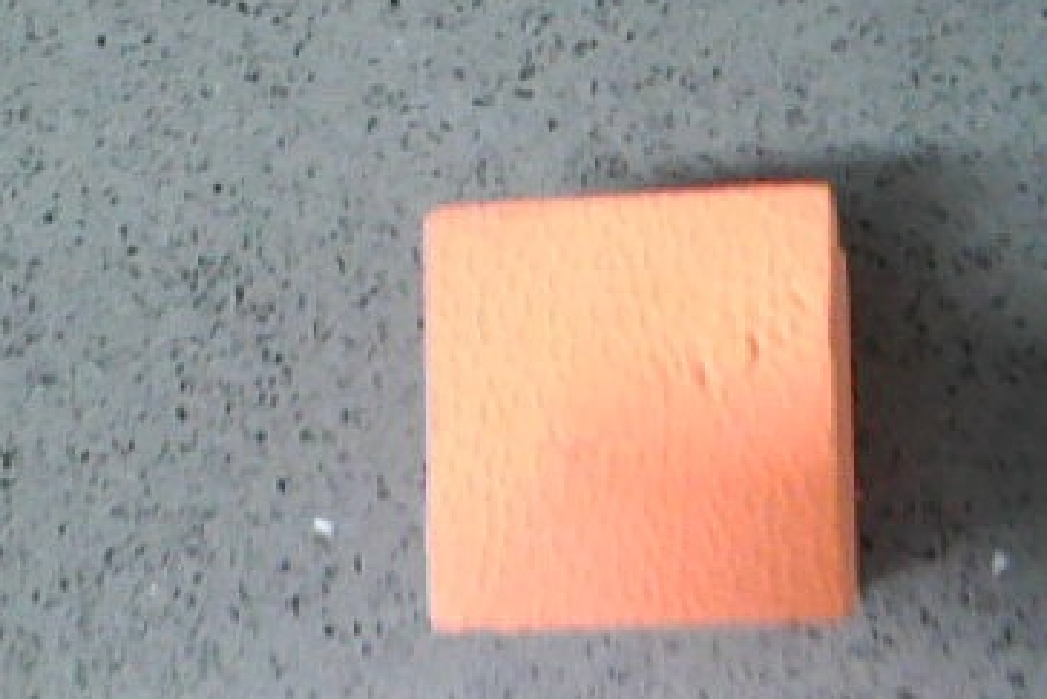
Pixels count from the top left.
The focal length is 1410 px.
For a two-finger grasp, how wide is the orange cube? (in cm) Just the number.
6.1
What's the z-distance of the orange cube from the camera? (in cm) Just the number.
20.0
